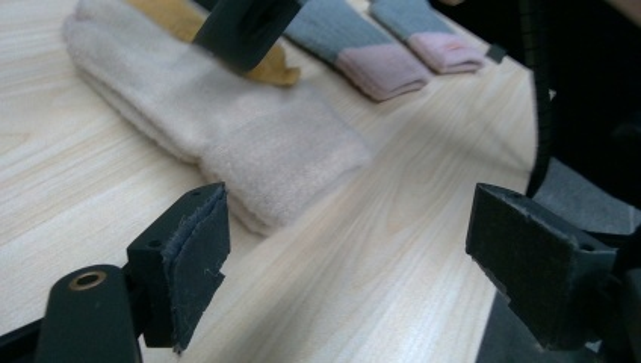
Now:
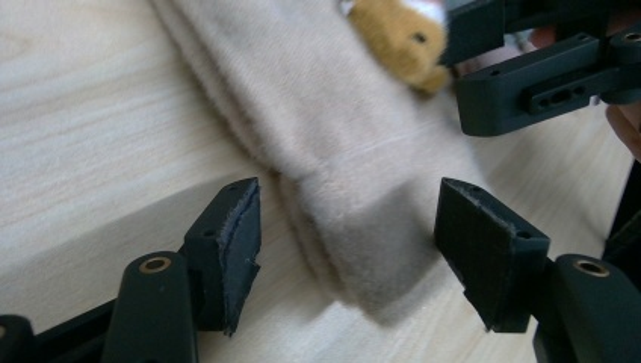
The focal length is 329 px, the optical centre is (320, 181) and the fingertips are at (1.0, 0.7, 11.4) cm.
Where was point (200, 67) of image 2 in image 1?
[131, 116]
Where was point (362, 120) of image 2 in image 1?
[234, 109]
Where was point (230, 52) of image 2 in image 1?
[143, 97]
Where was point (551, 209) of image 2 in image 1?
[465, 148]
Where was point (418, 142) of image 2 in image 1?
[282, 113]
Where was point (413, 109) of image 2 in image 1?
[279, 97]
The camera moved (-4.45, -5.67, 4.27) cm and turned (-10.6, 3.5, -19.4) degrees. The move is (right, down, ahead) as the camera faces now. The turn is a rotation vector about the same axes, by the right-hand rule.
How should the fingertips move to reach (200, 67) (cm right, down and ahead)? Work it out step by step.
In image 1: (131, 116)
Lens distortion: small
With the camera's turn undone = (131, 116) rotated by (10.6, -3.5, 19.4) degrees = (135, -25)
Disparity in y = -25 - 67 = -92 px
Pixels from centre = -25 - 181 = -206 px
Depth = (focal length · move down - pixels from centre · move ahead) / disparity = (329 · (-5.67) - (-206) · 4.27) / (-92) = (-1865.43 - (-879.62)) / (-92) = -985.81 / (-92) = 10.7 cm
Right of the camera = (x - centre x) · depth / focal length = (200 - 320) · 10.7 / 329 = -3.9 cm
Down from the camera = (y - centre y) · depth / focal length = (67 - 181) · 10.7 / 329 = -3.7 cm
From the fingertips = (right, down, depth) - fingertips = (-3.9, -3.7, 10.7) - (1.0, 0.7, 11.4) = (-4.9, -4.4, -0.7) cm
Would closing now pinch that exact spot? no
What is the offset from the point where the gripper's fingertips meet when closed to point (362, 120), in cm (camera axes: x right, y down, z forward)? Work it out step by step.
In image 1: (234, 109)
Lens distortion: small
With the camera's turn undone = (234, 109) rotated by (10.6, -3.5, 19.4) degrees = (248, 10)
Disparity in x = 248 - 362 = -114 px
Pixels from centre = 248 - 320 = -72 px
Depth = (focal length · move right - pixels from centre · move ahead) / disparity = (329 · (-4.45) - (-72) · 4.27) / (-114) = (-1464.05 - (-307.44)) / (-114) = -1156.61 / (-114) = 10.1 cm
Right of the camera = (x - centre x) · depth / focal length = (362 - 320) · 10.1 / 329 = 1.3 cm
Down from the camera = (y - centre y) · depth / focal length = (120 - 181) · 10.1 / 329 = -1.9 cm
From the fingertips = (right, down, depth) - fingertips = (1.3, -1.9, 10.1) - (1.0, 0.7, 11.4) = (0.3, -2.6, -1.3) cm
Would closing now pinch that exact spot? no
